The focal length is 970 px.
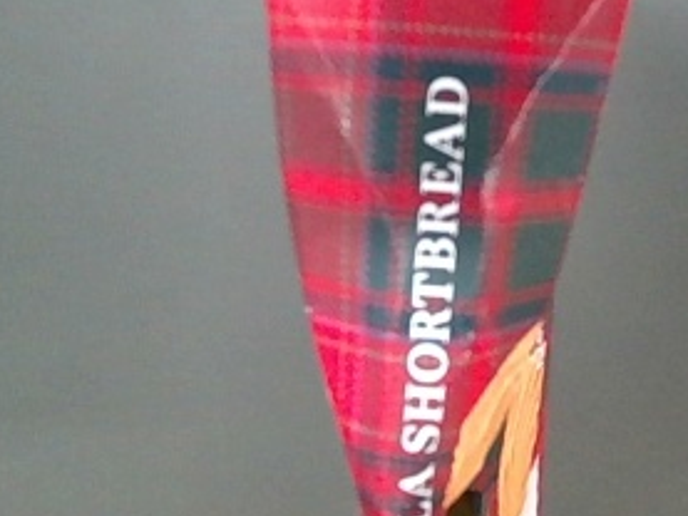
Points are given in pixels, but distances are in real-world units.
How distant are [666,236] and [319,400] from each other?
0.205m

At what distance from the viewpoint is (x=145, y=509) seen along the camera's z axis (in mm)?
576

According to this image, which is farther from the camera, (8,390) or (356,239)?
(8,390)

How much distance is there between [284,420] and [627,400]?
186mm

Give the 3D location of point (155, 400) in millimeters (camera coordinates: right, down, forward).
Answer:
(-100, 77, 547)

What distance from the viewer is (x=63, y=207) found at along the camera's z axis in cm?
51.3

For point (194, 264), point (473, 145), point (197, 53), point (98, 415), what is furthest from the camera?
point (98, 415)

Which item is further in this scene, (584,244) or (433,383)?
(584,244)

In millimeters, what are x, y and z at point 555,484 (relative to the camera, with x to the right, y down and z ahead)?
(117, 126, 527)

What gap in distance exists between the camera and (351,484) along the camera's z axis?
21.59 inches

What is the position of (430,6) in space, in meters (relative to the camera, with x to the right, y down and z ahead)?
(0.009, -0.026, 0.100)

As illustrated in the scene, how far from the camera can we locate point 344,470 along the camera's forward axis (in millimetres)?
545

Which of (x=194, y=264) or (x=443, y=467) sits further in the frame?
(x=194, y=264)

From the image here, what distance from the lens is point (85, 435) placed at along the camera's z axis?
563 millimetres

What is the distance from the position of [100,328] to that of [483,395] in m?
0.446

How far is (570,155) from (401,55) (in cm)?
2.2

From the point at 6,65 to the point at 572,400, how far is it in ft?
1.082

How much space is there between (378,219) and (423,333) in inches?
0.55

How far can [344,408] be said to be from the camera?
0.380 feet

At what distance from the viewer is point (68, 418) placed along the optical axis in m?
0.561

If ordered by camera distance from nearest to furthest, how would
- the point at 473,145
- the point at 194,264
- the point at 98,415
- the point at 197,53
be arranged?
the point at 473,145 → the point at 197,53 → the point at 194,264 → the point at 98,415

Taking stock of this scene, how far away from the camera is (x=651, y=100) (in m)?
0.443

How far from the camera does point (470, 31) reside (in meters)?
0.100
